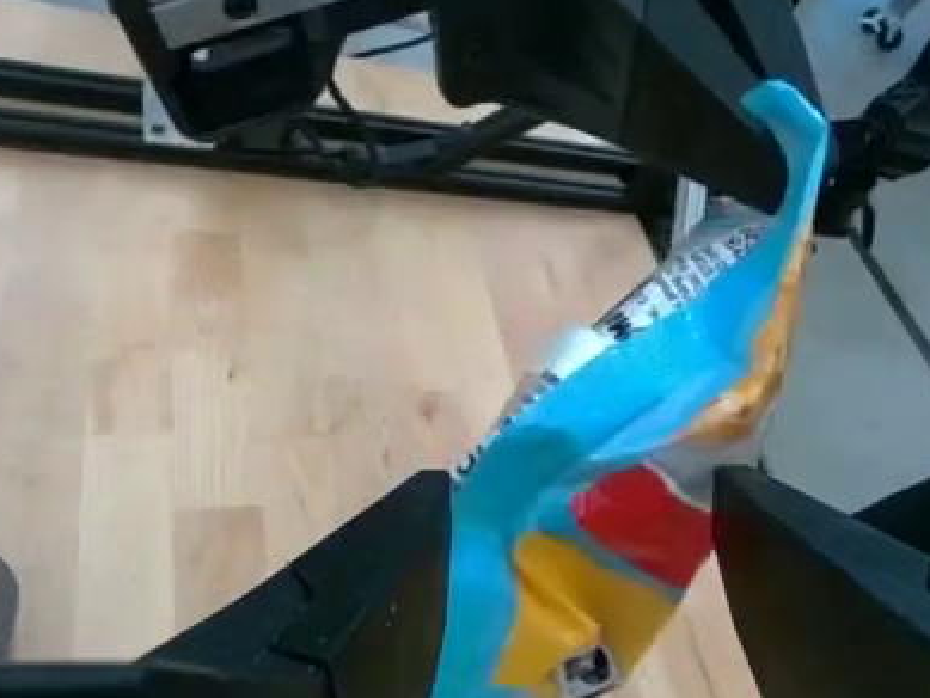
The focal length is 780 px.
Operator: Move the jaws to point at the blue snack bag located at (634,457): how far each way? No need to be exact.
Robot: Right: 7 mm / up: 7 mm
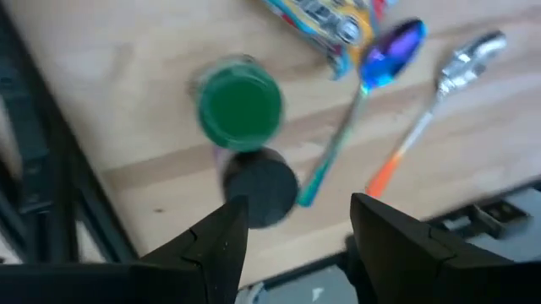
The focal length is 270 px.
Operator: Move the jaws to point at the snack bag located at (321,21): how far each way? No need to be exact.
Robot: Right: 24 mm / up: 79 mm
